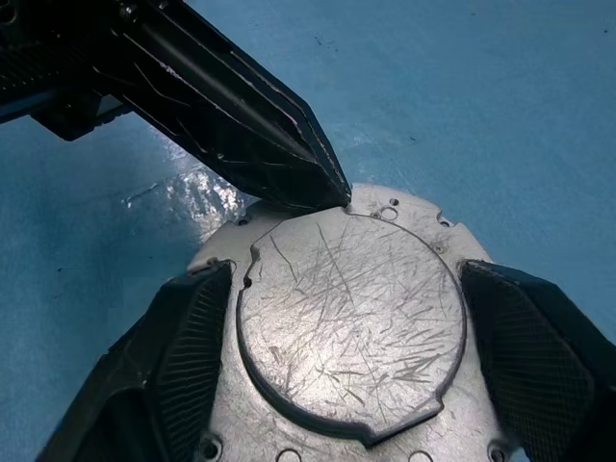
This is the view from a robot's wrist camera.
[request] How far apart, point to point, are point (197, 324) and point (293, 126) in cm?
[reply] roughly 5.1 centimetres
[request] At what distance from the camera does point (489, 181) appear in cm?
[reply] The camera is 18.4 centimetres from point (489, 181).
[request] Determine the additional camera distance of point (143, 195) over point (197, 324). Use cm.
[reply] 9.5 centimetres farther.
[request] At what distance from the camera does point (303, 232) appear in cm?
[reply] The depth is 10.4 centimetres.
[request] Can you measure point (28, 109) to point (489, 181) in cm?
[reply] approx 18.2 centimetres
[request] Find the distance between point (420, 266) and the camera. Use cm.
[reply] 9.7 centimetres, roughly.
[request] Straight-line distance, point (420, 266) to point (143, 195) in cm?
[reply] ~12.8 centimetres
